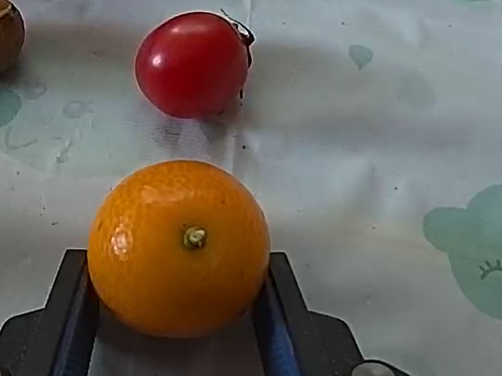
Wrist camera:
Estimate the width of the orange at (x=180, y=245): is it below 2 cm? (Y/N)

N

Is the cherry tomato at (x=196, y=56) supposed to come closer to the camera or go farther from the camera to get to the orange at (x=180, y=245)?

closer

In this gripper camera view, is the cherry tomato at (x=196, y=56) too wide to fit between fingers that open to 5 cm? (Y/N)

N

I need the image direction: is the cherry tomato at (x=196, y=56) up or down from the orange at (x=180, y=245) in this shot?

up

